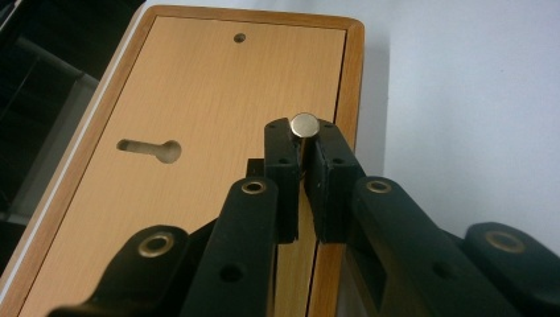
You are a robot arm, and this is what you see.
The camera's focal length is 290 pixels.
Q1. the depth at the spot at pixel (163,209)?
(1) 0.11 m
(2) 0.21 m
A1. (1) 0.11 m

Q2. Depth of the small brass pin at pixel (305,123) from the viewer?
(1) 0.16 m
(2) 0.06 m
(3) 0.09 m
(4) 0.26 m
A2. (3) 0.09 m

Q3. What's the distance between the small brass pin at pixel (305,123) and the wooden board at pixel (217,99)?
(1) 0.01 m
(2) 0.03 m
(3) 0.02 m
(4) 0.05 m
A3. (4) 0.05 m

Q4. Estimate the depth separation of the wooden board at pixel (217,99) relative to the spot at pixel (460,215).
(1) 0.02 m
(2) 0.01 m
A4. (1) 0.02 m

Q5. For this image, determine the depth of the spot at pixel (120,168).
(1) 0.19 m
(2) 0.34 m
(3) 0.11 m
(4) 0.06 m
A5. (3) 0.11 m

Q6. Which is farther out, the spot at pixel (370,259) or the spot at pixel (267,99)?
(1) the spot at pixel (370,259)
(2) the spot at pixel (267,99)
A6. (2) the spot at pixel (267,99)

